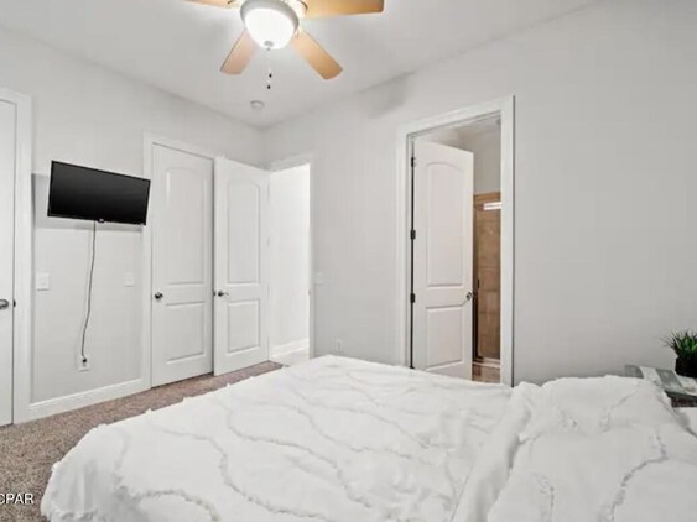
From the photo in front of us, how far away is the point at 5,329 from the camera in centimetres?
258

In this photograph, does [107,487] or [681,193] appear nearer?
[107,487]

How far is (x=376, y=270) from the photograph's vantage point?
11.3 feet

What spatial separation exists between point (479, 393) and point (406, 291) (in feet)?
5.48

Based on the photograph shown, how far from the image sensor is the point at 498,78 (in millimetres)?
2767

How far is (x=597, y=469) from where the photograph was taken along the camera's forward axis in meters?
0.82

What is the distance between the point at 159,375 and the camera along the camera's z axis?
346 cm

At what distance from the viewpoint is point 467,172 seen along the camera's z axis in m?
3.74

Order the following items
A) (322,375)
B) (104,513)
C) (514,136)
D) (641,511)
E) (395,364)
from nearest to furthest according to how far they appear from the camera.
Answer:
(641,511)
(104,513)
(322,375)
(514,136)
(395,364)

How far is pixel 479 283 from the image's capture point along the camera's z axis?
15.4ft

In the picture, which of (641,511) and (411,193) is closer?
(641,511)

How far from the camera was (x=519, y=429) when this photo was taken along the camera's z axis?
44.6 inches

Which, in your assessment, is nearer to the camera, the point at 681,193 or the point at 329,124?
the point at 681,193

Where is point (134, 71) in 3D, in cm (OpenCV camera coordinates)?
(-175, -155, 315)

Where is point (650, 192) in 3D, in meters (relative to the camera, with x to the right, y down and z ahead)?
(1.65, -0.38, 2.18)

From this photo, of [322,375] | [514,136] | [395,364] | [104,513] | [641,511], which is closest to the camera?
[641,511]

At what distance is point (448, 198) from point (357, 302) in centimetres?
125

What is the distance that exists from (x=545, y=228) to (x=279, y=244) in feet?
10.8

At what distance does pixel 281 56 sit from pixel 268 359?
9.87 feet

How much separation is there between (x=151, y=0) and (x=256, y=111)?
167 centimetres

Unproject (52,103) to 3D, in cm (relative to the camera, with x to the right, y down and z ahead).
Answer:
(-217, -116, 283)

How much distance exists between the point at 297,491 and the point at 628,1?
2976 millimetres

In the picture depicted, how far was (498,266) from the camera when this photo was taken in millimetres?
4585
